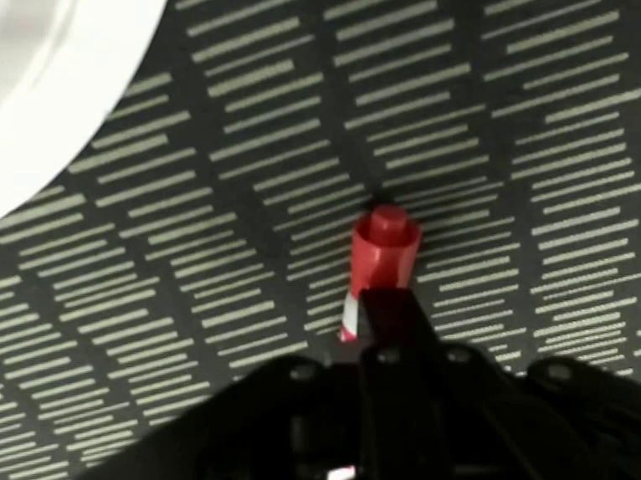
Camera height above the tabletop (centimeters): 13.6
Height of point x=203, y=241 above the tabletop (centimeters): 0.0
